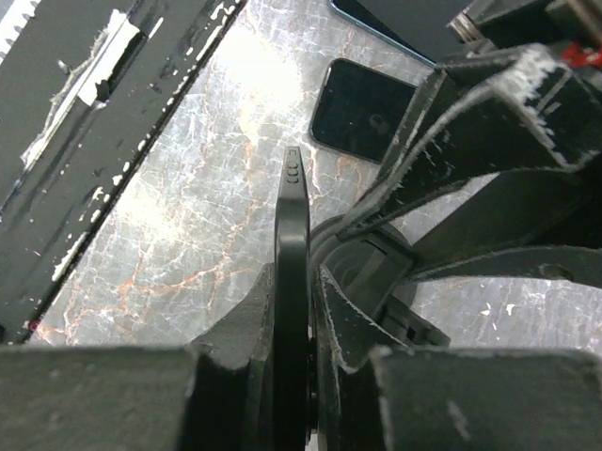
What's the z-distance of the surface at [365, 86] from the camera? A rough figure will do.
About 33cm.
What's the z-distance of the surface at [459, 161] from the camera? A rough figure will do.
About 11cm.
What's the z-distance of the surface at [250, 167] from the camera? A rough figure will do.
About 34cm.
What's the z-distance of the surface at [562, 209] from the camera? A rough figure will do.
About 12cm.
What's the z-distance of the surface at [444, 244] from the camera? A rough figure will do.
About 15cm.
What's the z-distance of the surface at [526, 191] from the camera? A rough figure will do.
About 14cm.
